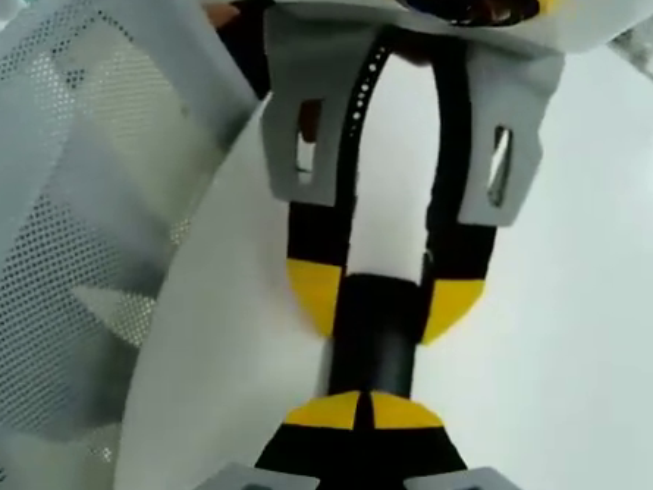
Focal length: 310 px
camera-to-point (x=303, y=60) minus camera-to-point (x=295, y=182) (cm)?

Around -2.1 centimetres, I think.

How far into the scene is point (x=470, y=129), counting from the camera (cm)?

It's 8.1 centimetres away.

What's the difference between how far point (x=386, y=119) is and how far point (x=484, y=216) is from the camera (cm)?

Approximately 11.0 centimetres.

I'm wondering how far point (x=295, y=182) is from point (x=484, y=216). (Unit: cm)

My estimate is 6.4 centimetres.

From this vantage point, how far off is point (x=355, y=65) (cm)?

7.7 centimetres, roughly.

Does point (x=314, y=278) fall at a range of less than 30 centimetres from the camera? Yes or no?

yes

